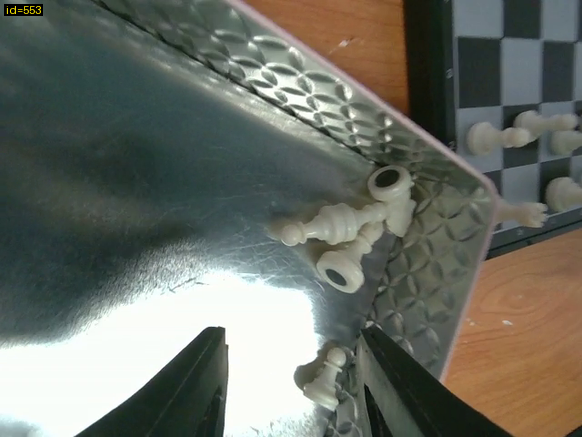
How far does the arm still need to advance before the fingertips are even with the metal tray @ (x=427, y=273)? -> 5.5 centimetres
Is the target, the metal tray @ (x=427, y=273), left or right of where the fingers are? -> Right
